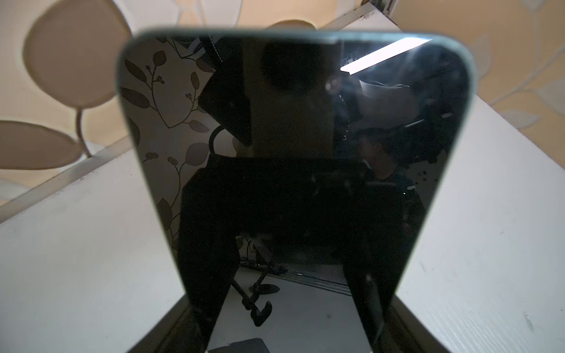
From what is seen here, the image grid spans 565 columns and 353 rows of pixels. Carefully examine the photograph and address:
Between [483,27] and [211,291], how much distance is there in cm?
44.7

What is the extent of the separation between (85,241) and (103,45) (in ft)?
0.612

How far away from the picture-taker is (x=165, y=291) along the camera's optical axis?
195 mm

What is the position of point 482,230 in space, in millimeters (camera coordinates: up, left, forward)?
(-61, -212, 217)

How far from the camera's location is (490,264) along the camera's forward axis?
0.206m

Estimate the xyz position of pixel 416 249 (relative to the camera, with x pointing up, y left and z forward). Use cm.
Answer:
(-7.8, -13.5, 21.1)

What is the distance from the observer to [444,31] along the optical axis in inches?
13.01

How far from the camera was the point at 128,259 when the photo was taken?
0.670ft

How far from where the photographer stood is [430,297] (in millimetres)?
196

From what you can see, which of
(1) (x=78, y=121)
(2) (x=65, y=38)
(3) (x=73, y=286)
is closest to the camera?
(2) (x=65, y=38)

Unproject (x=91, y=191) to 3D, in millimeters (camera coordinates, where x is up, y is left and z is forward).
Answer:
(-22, 228, 226)

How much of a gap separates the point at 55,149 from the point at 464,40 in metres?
0.580

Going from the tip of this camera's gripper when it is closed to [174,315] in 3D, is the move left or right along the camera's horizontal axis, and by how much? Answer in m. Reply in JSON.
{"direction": "left", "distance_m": 0.038}

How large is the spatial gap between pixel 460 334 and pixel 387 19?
1.307 ft

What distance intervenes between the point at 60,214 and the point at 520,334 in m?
0.483

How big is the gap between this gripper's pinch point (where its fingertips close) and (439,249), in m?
0.200

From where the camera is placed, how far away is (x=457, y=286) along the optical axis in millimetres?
199

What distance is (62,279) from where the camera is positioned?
198mm

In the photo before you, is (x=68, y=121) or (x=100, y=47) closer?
(x=100, y=47)

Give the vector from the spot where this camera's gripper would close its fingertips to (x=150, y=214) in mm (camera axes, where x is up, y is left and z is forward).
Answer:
(6, 154, 125)

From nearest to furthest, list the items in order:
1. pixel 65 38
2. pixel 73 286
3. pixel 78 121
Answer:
pixel 65 38
pixel 73 286
pixel 78 121

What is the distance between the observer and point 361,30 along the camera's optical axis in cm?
31.2

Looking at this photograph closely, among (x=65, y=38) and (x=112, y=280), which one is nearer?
(x=65, y=38)

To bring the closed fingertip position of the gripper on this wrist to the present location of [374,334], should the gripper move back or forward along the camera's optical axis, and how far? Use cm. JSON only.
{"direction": "back", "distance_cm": 2.4}

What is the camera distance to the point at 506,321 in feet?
0.624

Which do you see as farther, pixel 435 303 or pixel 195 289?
pixel 435 303

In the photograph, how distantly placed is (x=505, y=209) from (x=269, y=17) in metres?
0.362
